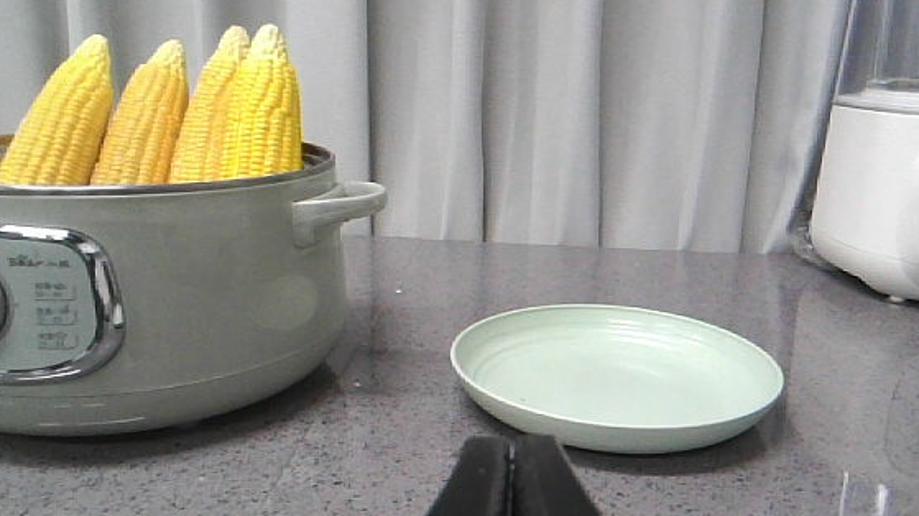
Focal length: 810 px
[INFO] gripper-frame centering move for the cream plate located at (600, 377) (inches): right: 2.3, then down: 6.6
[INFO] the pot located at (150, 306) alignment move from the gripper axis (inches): left: 6.7, then down: 3.0
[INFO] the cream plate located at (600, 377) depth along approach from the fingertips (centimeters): 36.5
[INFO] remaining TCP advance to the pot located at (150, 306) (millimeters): 262
